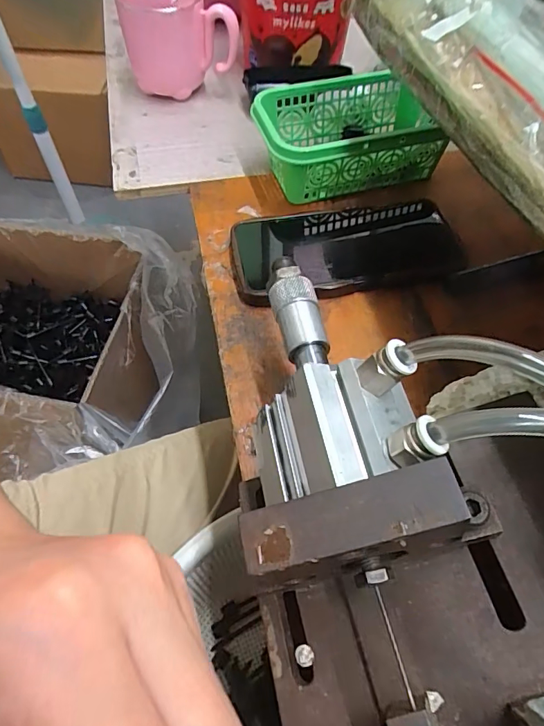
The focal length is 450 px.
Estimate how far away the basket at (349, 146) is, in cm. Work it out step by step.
Edge pixels: (271, 170), (445, 133)
Actual size ~ 15.0 cm
Size in pixels = sqrt((445 - 271)**2 + (170 - 133)**2) = 178 px
Depth = focal length * actual size / size in pixels = 450 * 15.0 / 178 = 37.9 cm
